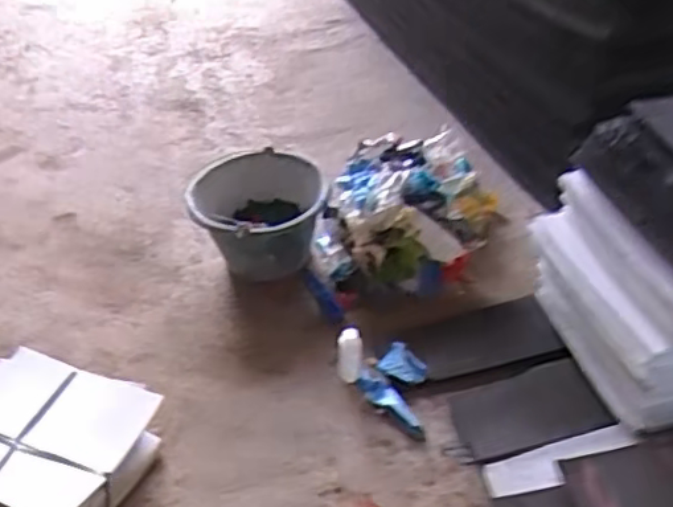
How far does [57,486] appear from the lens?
0.955m

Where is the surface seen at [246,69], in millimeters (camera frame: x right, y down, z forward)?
(-244, -489, 2047)

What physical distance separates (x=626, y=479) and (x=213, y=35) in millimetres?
1598

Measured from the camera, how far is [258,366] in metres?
1.242

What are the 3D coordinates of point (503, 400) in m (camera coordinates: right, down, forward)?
(0.248, 0.223, 1.182)

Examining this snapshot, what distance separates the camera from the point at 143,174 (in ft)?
5.322

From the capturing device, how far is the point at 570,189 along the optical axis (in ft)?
3.796

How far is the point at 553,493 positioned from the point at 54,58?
1.754 meters

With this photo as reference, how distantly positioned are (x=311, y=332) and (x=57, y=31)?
140.9 cm

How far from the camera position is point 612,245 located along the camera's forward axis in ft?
3.454

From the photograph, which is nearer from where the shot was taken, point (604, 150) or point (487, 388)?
point (604, 150)

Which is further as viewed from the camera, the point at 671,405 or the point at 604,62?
the point at 604,62

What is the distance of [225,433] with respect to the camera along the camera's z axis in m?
1.128

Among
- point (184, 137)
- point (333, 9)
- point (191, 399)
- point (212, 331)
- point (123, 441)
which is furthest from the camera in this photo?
point (333, 9)

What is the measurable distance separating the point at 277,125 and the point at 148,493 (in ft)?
3.362

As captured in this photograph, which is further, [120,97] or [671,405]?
[120,97]

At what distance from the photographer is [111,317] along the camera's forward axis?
132.8cm

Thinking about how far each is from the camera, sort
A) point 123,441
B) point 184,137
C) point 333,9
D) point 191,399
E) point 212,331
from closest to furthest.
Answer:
point 123,441 < point 191,399 < point 212,331 < point 184,137 < point 333,9

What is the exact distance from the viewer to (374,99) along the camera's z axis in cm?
192.7

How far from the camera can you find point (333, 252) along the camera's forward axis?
1407 millimetres

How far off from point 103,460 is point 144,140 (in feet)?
3.110

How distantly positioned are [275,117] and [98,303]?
716mm

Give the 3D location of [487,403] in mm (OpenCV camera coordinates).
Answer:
(225, 228, 1184)
